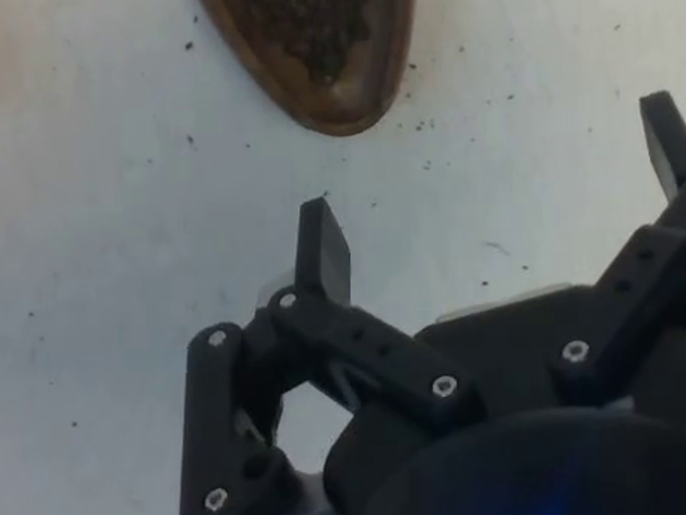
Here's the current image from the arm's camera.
Checking: how far is point 599,24 from my camera right now? Answer in centimetres.
35.5cm
Checking: how far is the low brown cup at 309,17 from my camera right now? Answer in centimetres.
33.6cm
Checking: how far is point 165,258 from my camera right now? Answer in centimetres.
41.6cm
Checking: how far is point 65,415 from my camera right now? Answer in centimetres.
47.9cm
Checking: how far is point 135,168 from my camera right now? Answer in centimetres.
38.3cm
Checking: how far is point 50,243 from my camera right now? Answer in centimetres.
40.6cm
